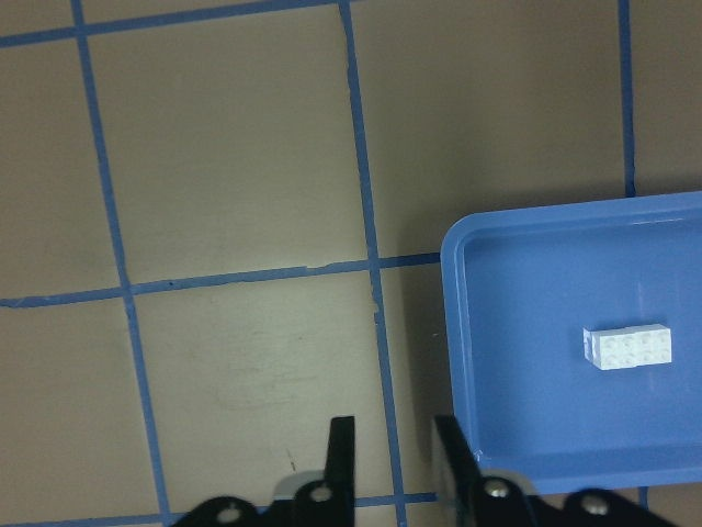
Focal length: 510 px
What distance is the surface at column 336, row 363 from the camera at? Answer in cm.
49.7 cm
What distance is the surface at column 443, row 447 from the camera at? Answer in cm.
14.1 cm
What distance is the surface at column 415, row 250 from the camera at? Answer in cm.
48.0 cm
